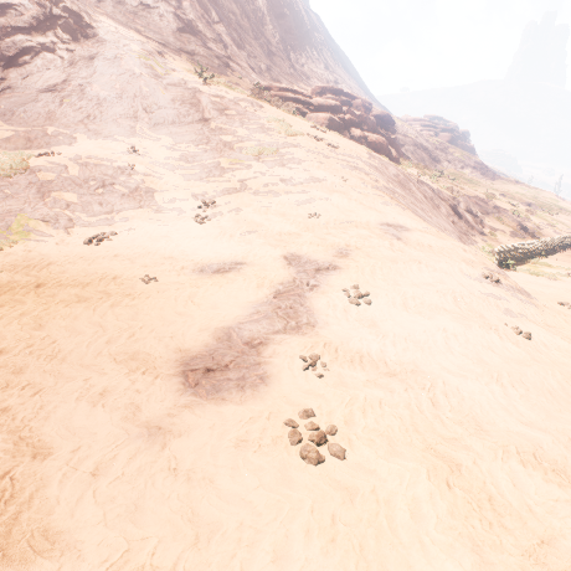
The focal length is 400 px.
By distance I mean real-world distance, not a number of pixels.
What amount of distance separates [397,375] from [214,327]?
323 centimetres

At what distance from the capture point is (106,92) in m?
17.7

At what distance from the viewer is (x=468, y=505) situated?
386 centimetres

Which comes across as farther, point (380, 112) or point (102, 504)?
point (380, 112)

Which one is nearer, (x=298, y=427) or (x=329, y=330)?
(x=298, y=427)

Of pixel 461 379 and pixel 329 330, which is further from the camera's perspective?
pixel 329 330

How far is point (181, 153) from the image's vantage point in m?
15.9

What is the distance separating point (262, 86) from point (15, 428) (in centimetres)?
2913

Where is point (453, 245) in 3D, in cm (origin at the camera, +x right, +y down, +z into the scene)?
(536, -128, 1229)

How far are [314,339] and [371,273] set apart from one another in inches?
128

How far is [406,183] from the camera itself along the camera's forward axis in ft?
65.5

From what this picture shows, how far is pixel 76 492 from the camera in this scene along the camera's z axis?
3.77 metres

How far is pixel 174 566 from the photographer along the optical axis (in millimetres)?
3153

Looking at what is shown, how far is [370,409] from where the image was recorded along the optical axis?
5230mm

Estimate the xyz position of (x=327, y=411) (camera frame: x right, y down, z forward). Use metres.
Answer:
(0.56, 1.66, 5.15)

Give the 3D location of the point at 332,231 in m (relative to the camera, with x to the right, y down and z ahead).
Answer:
(1.36, -1.53, 11.31)

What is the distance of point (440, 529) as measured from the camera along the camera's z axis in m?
3.61

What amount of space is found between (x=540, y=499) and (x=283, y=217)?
9.48 metres

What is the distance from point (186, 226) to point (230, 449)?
8335 mm

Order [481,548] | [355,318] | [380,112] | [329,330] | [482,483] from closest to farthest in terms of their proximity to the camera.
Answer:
[481,548] → [482,483] → [329,330] → [355,318] → [380,112]

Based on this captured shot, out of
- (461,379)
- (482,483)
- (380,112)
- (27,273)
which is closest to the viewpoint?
(482,483)

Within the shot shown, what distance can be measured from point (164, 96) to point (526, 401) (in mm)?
18774

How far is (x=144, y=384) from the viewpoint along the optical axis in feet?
17.9
